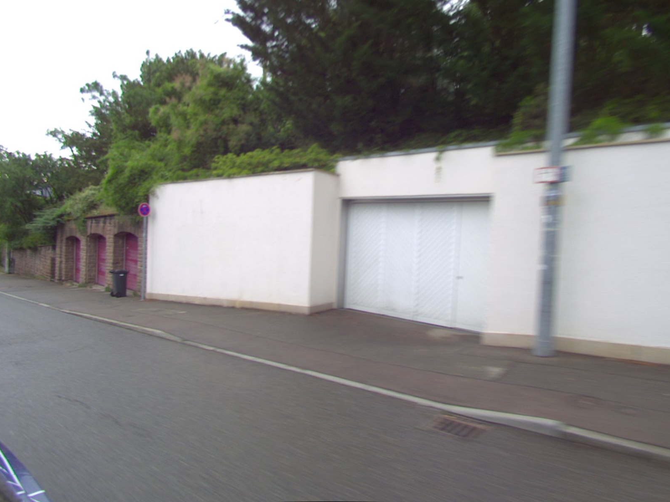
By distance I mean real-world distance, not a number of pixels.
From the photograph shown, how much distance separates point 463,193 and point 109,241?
14.3 metres

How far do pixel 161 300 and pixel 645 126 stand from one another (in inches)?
490

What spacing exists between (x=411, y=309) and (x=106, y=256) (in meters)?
13.2

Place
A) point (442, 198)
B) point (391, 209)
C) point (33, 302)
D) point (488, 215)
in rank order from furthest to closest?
point (33, 302)
point (391, 209)
point (442, 198)
point (488, 215)

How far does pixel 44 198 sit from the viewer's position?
2846 centimetres

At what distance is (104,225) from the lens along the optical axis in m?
16.7

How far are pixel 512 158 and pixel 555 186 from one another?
0.93m

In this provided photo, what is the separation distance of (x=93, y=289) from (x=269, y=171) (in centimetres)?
1230

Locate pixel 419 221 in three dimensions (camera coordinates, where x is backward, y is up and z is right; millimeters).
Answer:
(-8475, 589, 1721)

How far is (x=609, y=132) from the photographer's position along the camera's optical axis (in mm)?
6107

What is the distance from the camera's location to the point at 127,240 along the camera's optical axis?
16239 mm

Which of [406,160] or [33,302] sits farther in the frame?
[33,302]

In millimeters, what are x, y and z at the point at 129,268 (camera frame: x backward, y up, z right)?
(-16097, -650, -7939)

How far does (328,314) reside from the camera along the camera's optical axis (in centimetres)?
936

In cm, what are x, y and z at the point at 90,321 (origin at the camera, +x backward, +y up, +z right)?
(-1002, -165, -586)

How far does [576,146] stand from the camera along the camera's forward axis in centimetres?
565

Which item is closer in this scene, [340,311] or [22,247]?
[340,311]

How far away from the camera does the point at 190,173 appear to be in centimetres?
1308

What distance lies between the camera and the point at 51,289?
19236 mm

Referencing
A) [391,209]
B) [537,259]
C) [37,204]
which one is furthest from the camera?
[37,204]

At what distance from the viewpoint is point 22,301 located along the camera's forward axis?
14816 mm

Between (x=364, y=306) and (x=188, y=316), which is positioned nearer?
(x=364, y=306)

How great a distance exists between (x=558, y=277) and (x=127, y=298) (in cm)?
1400
